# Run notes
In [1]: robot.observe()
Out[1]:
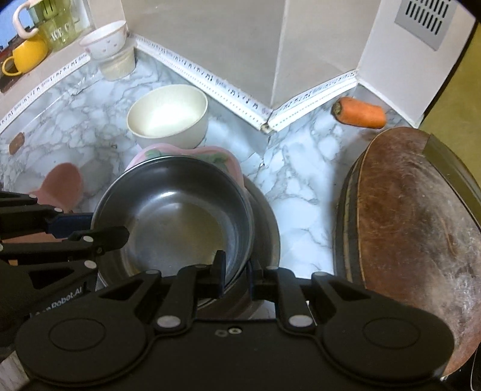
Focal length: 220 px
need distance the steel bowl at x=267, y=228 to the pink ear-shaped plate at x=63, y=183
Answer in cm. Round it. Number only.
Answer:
26
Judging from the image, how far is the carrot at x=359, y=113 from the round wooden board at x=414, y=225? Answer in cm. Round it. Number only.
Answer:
21
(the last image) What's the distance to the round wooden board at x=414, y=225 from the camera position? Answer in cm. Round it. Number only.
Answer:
20
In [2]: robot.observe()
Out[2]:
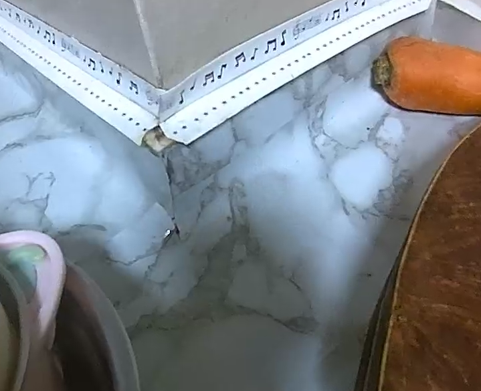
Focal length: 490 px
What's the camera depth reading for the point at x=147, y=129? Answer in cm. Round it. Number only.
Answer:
24
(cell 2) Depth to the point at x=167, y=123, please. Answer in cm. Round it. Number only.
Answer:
24
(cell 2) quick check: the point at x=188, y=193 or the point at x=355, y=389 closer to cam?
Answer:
point at x=355, y=389
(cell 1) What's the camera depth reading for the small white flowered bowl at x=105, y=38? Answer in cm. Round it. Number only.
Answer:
29
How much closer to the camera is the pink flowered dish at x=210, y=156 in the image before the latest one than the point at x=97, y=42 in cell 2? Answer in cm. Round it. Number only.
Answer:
8
